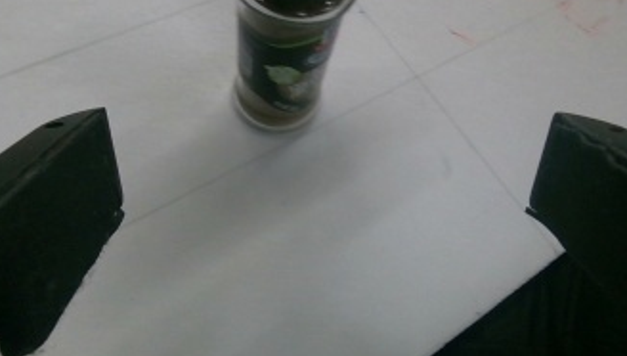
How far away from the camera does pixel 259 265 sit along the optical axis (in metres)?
0.170

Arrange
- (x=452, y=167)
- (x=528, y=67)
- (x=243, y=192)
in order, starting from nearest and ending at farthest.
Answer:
(x=243, y=192)
(x=452, y=167)
(x=528, y=67)

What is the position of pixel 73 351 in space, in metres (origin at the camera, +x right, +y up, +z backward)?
(-0.087, -0.063, -0.149)

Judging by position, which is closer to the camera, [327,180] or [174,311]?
[174,311]

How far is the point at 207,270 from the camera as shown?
0.166 metres

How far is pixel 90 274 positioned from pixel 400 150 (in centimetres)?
14.3

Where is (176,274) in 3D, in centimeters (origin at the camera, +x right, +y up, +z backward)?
(-5.4, -3.8, -16.4)

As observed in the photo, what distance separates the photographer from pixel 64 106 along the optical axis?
18.2 cm

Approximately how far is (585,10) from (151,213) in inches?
10.85

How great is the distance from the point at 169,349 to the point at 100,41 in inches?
5.78

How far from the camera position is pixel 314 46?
14.1cm

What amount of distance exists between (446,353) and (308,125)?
113mm

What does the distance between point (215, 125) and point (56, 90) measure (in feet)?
0.242

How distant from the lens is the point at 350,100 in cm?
20.6

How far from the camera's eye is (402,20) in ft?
0.756

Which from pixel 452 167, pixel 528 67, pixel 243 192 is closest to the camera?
pixel 243 192

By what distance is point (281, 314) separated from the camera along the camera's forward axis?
16.4 cm

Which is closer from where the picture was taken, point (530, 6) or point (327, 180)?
point (327, 180)

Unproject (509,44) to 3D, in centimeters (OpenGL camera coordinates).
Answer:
(11.1, 7.6, -23.5)

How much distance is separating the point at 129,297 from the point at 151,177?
0.050m

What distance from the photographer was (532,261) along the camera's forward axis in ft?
0.621

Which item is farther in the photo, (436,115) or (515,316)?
(436,115)

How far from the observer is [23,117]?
17.7cm
